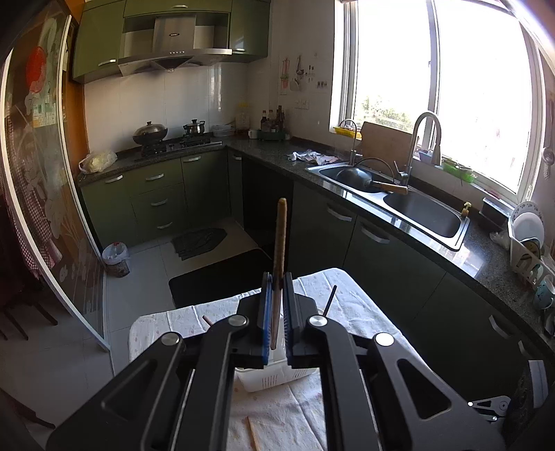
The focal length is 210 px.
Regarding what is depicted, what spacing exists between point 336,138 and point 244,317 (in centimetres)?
158.2

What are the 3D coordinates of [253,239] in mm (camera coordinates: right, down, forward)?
(-188, 103, 1767)

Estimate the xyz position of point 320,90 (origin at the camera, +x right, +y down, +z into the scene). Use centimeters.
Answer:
(34.4, -104.7, 136.6)

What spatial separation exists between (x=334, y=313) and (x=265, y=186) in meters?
0.996

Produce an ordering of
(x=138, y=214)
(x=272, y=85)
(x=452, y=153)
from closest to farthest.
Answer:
(x=452, y=153) → (x=138, y=214) → (x=272, y=85)

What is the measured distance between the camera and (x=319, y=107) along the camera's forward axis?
144.1 centimetres

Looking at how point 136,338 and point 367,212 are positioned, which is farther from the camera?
point 367,212

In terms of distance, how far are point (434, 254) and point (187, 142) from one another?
1.893m

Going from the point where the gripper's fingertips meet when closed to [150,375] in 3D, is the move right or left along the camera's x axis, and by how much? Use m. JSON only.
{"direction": "left", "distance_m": 0.042}

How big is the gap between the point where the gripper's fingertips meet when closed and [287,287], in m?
0.026

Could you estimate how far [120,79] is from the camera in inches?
47.86

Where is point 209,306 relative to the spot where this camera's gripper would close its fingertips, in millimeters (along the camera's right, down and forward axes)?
(-158, 154, 337)

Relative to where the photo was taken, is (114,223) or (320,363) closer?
(320,363)

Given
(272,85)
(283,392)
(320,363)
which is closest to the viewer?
(320,363)

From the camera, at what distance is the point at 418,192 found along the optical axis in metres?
0.907

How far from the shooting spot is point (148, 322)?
40.4cm

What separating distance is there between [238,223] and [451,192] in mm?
1689

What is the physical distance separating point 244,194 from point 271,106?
93.3cm

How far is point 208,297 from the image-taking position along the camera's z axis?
1.319 meters

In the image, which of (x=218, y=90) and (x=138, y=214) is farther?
(x=218, y=90)

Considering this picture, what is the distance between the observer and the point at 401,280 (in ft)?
2.195

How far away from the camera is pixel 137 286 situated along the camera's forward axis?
1.336 m

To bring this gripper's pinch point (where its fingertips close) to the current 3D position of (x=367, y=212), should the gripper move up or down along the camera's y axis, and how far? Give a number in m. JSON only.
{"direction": "up", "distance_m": 0.089}

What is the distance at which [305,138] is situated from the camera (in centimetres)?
169.0

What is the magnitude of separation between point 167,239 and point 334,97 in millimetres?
1848

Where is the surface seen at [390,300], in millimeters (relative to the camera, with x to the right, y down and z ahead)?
(459, 294, 732)

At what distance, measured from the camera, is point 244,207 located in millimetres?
1737
